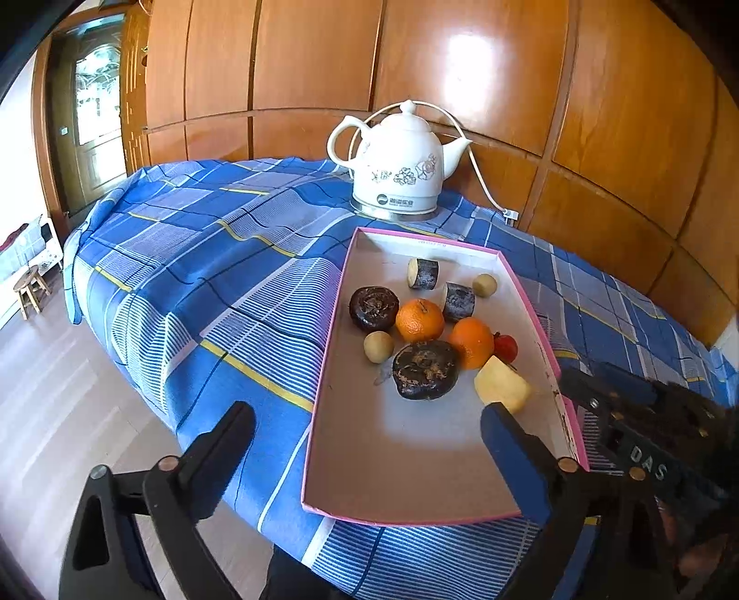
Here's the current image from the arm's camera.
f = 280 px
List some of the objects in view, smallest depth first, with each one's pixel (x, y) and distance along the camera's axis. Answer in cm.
- white tray with pink rim: [375, 455], 16.6 cm
- dark cylindrical yam piece: [428, 370], 18.6 cm
- yellow potato chunk: [496, 381], 18.7 cm
- orange fruit: [474, 340], 20.4 cm
- small round beige fruit: [378, 346], 21.1 cm
- orange fruit: [418, 320], 21.6 cm
- red strawberry: [505, 347], 22.0 cm
- dark cylindrical yam piece: [372, 309], 23.2 cm
- dark cylindrical yam piece: [458, 300], 24.2 cm
- blue plaid tablecloth: [210, 285], 25.0 cm
- dark cylindrical yam piece: [422, 273], 27.6 cm
- small round beige fruit: [484, 285], 29.0 cm
- white ceramic electric kettle: [400, 167], 37.4 cm

